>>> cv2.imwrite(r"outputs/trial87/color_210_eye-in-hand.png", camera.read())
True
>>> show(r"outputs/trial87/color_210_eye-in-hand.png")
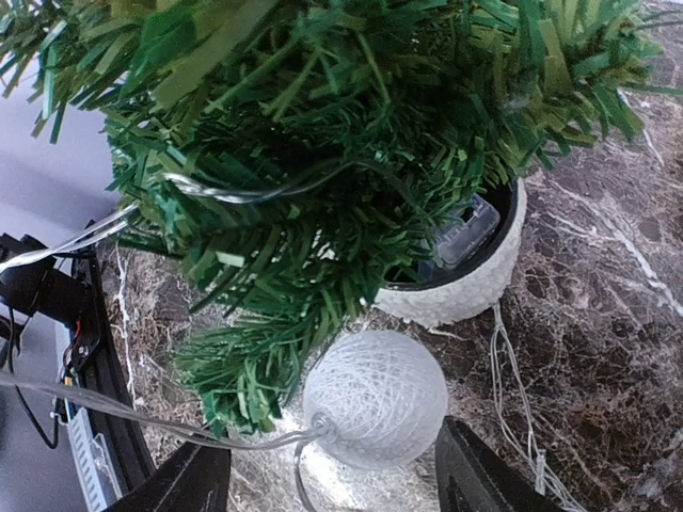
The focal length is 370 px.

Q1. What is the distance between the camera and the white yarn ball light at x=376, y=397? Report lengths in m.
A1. 0.115 metres, roughly.

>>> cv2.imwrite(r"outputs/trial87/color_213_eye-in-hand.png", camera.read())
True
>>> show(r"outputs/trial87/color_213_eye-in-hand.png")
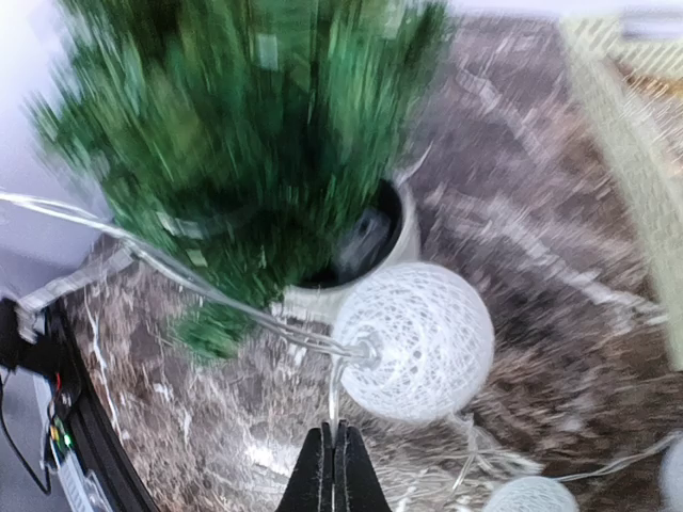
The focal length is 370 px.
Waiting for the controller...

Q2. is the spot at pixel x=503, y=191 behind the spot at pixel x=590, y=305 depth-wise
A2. Yes.

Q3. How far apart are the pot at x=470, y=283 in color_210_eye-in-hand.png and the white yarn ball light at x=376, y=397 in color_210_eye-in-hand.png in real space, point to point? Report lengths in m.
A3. Estimated: 0.063 metres.

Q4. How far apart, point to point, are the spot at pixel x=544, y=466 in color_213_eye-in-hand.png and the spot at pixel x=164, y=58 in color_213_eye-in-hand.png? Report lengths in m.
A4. Roughly 0.255 metres in a straight line.

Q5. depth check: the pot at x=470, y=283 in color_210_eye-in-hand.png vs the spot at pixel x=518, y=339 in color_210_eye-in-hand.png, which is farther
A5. The spot at pixel x=518, y=339 in color_210_eye-in-hand.png is more distant.

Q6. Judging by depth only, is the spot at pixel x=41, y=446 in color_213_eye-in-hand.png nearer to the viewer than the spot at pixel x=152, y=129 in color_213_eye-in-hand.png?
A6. No.

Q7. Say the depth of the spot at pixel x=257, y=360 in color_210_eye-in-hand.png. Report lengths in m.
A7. Estimated at 0.071 metres.

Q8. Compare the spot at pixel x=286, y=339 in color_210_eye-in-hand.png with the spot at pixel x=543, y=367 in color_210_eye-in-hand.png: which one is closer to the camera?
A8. The spot at pixel x=286, y=339 in color_210_eye-in-hand.png sits closer.

